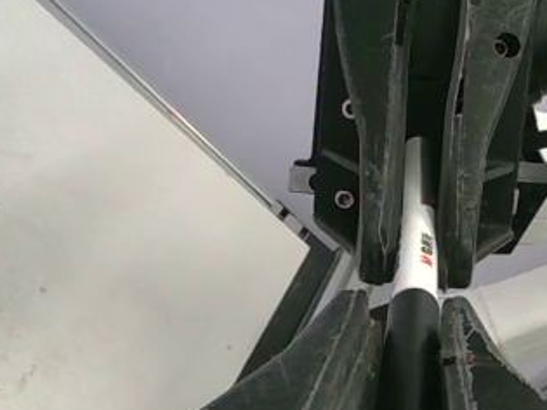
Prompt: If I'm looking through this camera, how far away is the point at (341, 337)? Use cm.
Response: About 11.4 centimeters

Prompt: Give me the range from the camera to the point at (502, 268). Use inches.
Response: About 31.6 inches

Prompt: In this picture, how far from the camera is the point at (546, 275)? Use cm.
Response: About 50.9 centimeters

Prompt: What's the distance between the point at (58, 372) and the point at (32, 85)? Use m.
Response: About 0.271 meters

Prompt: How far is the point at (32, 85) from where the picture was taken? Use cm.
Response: About 68.2 centimeters

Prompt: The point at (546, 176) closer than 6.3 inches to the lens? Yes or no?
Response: No

